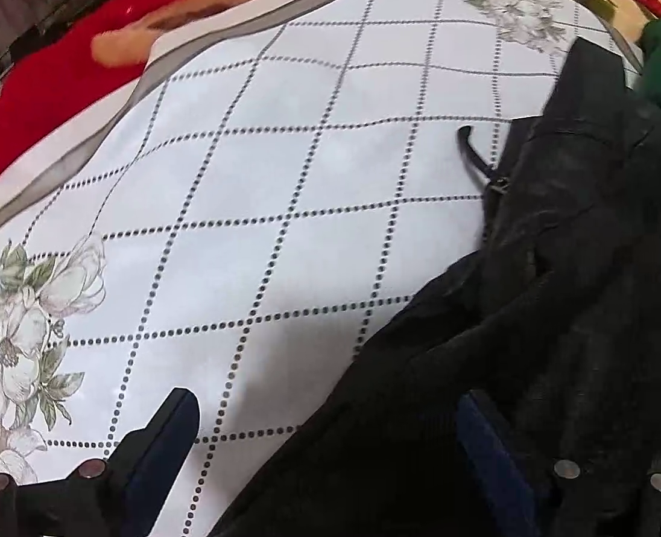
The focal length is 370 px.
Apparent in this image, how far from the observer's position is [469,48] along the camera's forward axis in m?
0.27

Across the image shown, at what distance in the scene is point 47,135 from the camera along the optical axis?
0.21 meters

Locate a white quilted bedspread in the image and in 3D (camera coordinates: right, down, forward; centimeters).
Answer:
[262,169], at (-4.1, -6.0, 21.4)

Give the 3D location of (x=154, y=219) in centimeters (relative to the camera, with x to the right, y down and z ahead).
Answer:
(-10.4, -3.0, 19.9)

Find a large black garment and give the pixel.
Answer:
(565,302)

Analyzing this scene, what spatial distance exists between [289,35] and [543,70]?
0.760 feet

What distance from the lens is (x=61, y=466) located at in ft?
0.48

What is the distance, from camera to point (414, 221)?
0.21m

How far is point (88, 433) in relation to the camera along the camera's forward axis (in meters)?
0.15

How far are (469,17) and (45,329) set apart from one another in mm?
431

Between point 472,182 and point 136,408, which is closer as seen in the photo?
point 136,408

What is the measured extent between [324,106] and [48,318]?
0.22 meters

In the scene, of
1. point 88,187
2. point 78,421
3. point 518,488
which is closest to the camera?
point 518,488

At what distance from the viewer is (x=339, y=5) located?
0.869 ft

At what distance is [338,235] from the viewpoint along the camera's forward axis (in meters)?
0.21

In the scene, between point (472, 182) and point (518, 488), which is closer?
point (518, 488)

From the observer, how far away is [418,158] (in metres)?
0.23

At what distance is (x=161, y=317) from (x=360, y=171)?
14.4 centimetres

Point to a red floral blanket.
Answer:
(38, 90)

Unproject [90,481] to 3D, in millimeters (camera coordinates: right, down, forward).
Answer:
(-51, 45, 56)
